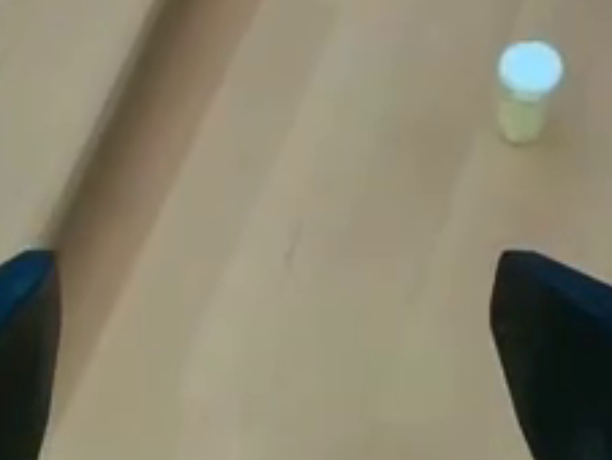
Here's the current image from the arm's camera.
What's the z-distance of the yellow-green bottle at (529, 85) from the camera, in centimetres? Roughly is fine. Around 40 cm.
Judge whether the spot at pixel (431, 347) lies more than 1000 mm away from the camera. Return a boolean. false
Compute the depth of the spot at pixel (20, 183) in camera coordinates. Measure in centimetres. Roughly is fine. The depth is 44 cm.
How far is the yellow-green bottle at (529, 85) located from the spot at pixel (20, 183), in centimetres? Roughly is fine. About 25 cm apart.
